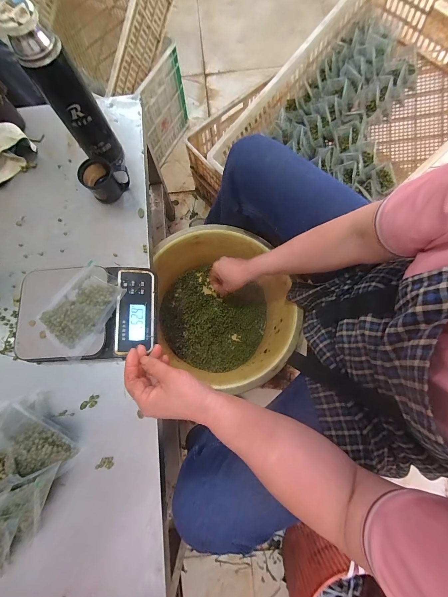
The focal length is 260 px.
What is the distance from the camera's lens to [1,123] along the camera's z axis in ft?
1.691

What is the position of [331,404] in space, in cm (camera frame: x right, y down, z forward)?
(16.9, 16.7, 40.3)

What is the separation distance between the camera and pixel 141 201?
0.510 meters

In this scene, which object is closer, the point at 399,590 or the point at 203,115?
the point at 399,590

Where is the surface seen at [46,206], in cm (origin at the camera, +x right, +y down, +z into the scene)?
(-36.1, -18.7, 52.1)

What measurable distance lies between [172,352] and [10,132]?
568 mm

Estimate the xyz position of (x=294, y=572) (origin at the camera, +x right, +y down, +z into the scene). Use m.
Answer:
(0.179, 0.699, 0.653)

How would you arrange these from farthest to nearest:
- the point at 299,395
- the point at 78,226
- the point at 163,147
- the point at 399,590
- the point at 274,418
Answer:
the point at 163,147 → the point at 78,226 → the point at 299,395 → the point at 274,418 → the point at 399,590

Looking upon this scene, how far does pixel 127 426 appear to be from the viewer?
46.9cm

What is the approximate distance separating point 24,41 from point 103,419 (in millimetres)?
551

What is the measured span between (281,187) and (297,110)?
417mm

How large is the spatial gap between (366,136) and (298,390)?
75.7cm

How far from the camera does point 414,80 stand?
0.737 meters

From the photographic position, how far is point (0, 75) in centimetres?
68.6

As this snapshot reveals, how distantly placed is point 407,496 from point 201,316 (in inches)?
19.57

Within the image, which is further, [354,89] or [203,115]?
[203,115]

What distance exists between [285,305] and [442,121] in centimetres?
70.7

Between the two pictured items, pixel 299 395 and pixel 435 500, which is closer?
pixel 435 500

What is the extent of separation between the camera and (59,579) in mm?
376

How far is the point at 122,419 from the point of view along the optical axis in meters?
0.467

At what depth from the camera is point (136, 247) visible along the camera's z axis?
48.4cm

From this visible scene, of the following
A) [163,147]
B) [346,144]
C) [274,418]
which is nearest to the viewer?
[274,418]

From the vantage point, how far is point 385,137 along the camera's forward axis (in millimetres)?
755
